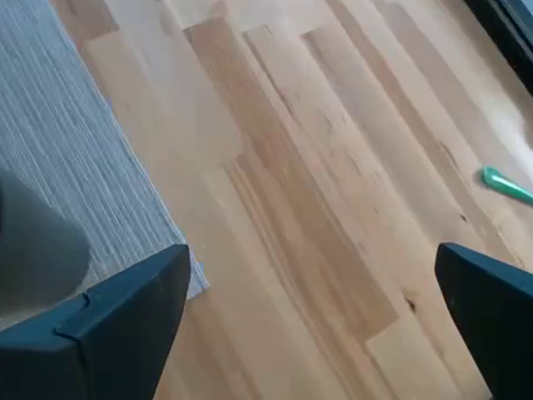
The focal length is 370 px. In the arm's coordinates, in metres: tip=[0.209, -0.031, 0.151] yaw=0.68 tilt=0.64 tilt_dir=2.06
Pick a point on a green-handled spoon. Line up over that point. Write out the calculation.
Green-handled spoon: at (530, 198)
Spot straight below the gripper: (266, 281)
Gap right in the image ≈ 0.239 m
Gap up in the image ≈ 0.076 m
Image right, in the arm's axes = (cos(yaw), sin(yaw)) = (cos(0.68), sin(0.68)) = (0.778, 0.629)
Image up, in the arm's axes = (-sin(yaw), cos(yaw)) = (-0.629, 0.778)
Move = gap right · image right + gap up · image up = 0.239 · (0.778, 0.629) + 0.076 · (-0.629, 0.778) = (0.138, 0.209) m
Target = tip + move = (0.209, -0.031) + (0.138, 0.209) = (0.347, 0.178) m
Length of the move = √(0.138² + 0.209²) = 0.250 m
Already lined up (within 0.02 m)? 0.250 ≥ 0.02, so no
